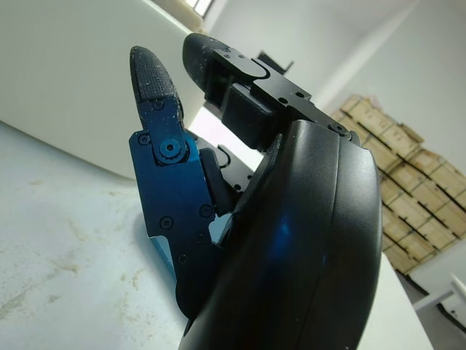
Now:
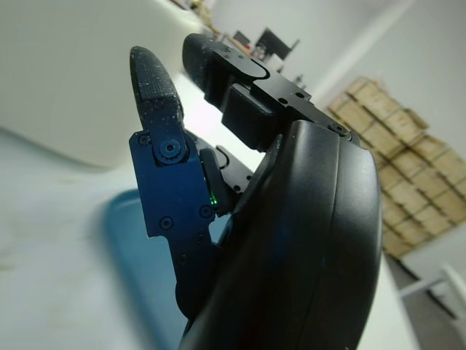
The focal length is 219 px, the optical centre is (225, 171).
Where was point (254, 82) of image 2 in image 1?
on the gripper
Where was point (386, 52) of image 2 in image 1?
[376, 71]
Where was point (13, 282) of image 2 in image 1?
[72, 283]
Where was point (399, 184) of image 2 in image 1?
[399, 198]
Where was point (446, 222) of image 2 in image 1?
[450, 234]
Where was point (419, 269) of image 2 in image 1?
[427, 284]
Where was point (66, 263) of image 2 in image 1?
[115, 266]
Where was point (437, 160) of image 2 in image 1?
[435, 172]
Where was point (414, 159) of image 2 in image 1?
[412, 172]
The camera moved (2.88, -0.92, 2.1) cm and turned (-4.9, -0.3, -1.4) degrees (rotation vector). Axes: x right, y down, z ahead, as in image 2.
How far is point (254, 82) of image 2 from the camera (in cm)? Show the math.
Same point in image 1: it moves with the camera, so can't triangulate
Depth by eye ~ 9.1 cm
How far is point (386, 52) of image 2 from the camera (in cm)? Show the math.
Same point in image 1: (376, 71)
Lens distortion: small
Without the rotation = (376, 71) rotated by (4.9, 0.3, 1.4) degrees = (387, 51)
Disparity in x = 387 - 386 = 1 px, too small to triangulate
Depth by eye ~ 258.2 cm
